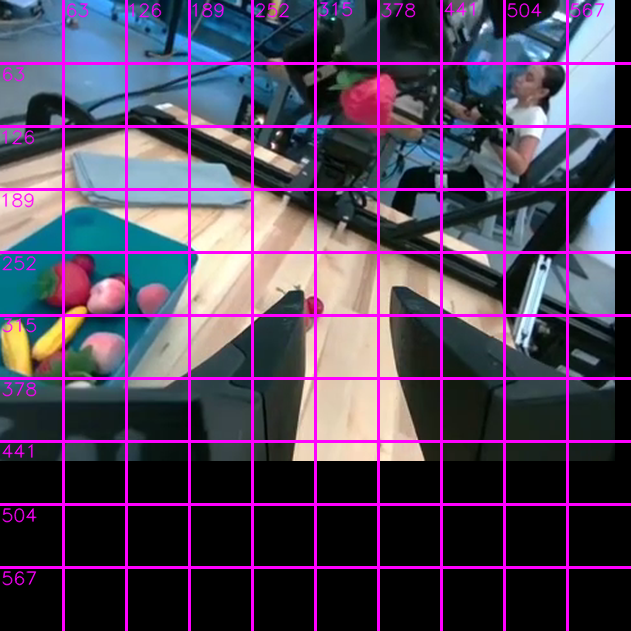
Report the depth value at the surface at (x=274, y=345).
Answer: About 73 mm.
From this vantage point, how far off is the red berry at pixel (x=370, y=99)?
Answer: About 233 mm.
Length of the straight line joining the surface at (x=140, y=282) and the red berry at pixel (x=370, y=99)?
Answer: About 301 mm.
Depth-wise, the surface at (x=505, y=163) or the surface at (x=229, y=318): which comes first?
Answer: The surface at (x=229, y=318).
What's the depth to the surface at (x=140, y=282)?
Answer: About 416 mm.
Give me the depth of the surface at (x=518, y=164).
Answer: About 1974 mm.
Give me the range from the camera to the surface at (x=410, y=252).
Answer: About 725 mm.
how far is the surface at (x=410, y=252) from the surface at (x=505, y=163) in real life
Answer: About 1564 mm.
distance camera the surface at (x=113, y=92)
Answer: About 3108 mm.
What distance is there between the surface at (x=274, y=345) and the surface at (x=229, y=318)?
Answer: About 382 mm.
